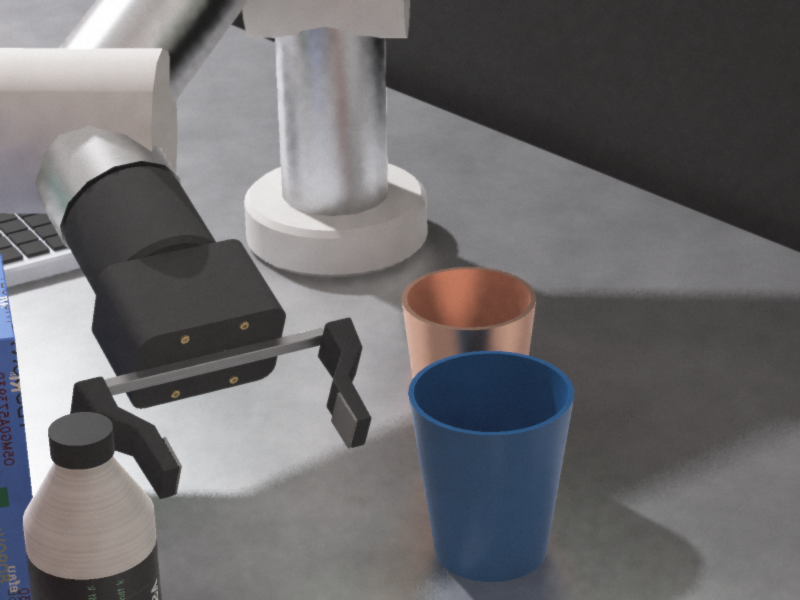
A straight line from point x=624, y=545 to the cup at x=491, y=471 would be 11 centimetres long.
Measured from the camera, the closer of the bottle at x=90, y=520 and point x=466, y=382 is the bottle at x=90, y=520.
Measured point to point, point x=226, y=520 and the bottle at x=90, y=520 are 22 centimetres apart.
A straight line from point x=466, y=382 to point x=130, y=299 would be 19 centimetres long.
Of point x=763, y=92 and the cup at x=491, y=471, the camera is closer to the cup at x=491, y=471.
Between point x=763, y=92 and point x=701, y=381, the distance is 26 centimetres.
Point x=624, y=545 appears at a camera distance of 123 centimetres.
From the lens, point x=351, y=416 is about 116 centimetres away.
